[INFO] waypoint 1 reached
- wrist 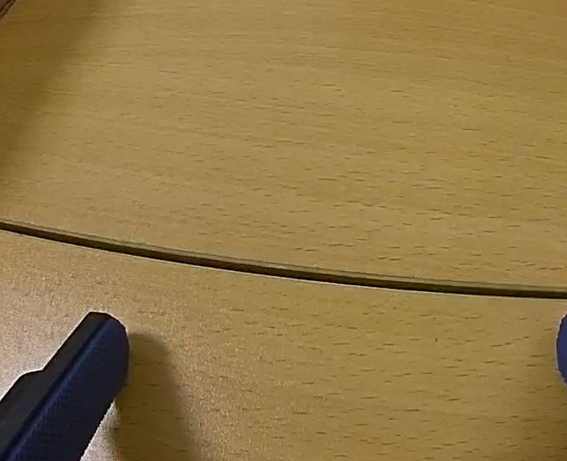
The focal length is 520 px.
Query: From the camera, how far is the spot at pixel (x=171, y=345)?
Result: 118 mm
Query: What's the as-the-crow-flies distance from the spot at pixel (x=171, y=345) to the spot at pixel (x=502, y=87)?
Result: 116 mm
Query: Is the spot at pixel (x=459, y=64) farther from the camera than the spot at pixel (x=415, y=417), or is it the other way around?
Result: the spot at pixel (x=459, y=64)
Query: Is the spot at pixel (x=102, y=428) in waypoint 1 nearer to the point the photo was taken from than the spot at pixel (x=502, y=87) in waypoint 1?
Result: yes
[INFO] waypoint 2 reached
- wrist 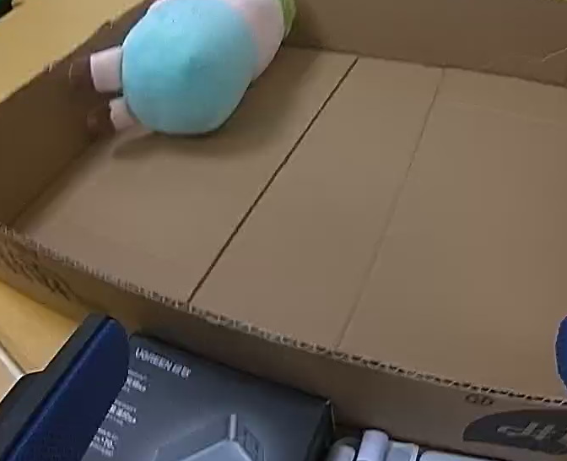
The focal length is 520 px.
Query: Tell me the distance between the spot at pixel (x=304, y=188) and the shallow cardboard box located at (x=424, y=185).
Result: 81 mm
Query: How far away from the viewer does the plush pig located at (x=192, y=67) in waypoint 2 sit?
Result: 334 mm
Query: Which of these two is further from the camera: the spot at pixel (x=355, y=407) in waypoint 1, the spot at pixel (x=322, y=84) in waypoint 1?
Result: the spot at pixel (x=322, y=84) in waypoint 1
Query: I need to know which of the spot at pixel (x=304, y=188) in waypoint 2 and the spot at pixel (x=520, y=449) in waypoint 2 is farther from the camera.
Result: the spot at pixel (x=304, y=188) in waypoint 2
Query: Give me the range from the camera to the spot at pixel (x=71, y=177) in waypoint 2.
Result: 382 mm
